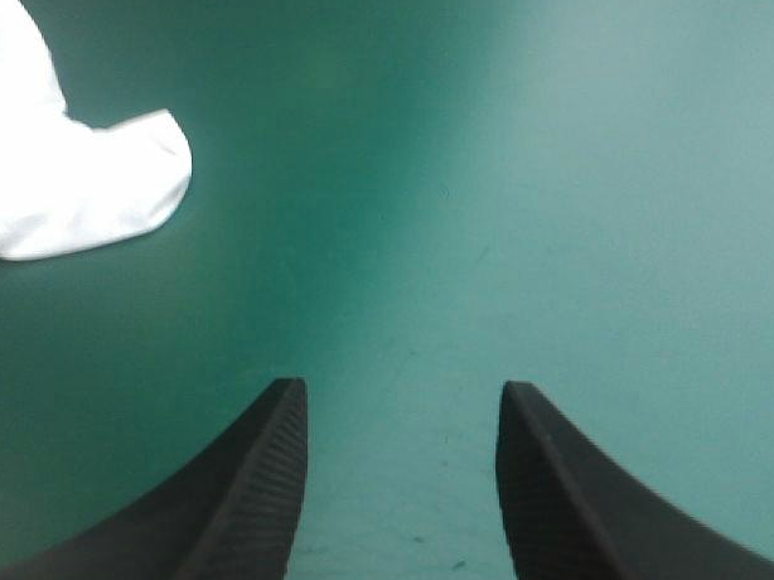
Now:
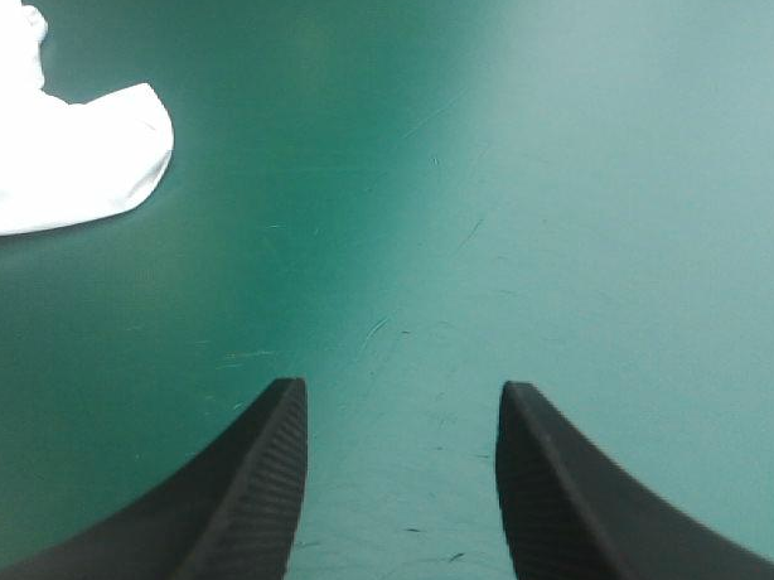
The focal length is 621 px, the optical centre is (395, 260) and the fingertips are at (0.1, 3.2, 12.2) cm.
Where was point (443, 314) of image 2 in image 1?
[450, 336]
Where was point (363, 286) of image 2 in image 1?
[374, 308]
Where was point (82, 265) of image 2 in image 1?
[106, 282]
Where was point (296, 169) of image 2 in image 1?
[311, 193]
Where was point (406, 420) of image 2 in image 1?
[413, 436]
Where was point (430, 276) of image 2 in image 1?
[439, 300]
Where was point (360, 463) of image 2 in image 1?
[368, 475]
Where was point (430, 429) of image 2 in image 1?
[437, 444]
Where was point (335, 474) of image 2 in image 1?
[344, 485]
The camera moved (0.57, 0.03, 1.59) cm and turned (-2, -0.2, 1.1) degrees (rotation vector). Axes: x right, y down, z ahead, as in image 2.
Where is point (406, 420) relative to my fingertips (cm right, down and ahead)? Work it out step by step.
Match in image 1: (413, 436)
Lens distortion: small
With the camera's turn undone = (413, 436) rotated by (2, 0.2, -1.1) degrees = (418, 412)
Disparity in x = 418 - 406 = 12 px
Pixels from centre = 418 - 395 = 23 px
Depth = (focal length * move right - pixels from centre * move ahead) / disparity = (621 * 0.57 - 23 * 1.59) / 12 = (353.97 - 36.57) / 12 = 317.4 / 12 = 26.4 cm
Right of the camera = (x - centre x) * depth / focal length = (406 - 395) * 26.4 / 621 = 0.5 cm
Down from the camera = (y - centre y) * depth / focal length = (420 - 260) * 26.4 / 621 = 6.8 cm
Offset = (right, down, depth) - fingertips = (0.5, 6.8, 26.4) - (0.1, 3.2, 12.2) = (0.4, 3.6, 14.2) cm
Would closing now pinch that exact spot? no
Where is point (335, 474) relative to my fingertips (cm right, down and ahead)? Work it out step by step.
Match in image 1: (344, 485)
Lens distortion: small
With the camera's turn undone = (344, 485) rotated by (2, 0.2, -1.1) degrees = (351, 462)
Disparity in x = 351 - 335 = 16 px
Pixels from centre = 351 - 395 = -44 px
Depth = (focal length * move right - pixels from centre * move ahead) / disparity = (621 * 0.57 - (-44) * 1.59) / 16 = (353.97 - (-69.96)) / 16 = 423.93 / 16 = 26.5 cm
Right of the camera = (x - centre x) * depth / focal length = (335 - 395) * 26.5 / 621 = -2.6 cm
Down from the camera = (y - centre y) * depth / focal length = (474 - 260) * 26.5 / 621 = 9.1 cm
Offset = (right, down, depth) - fingertips = (-2.6, 9.1, 26.5) - (0.1, 3.2, 12.2) = (-2.7, 5.9, 14.3) cm
Would closing now pinch that exact spot? no
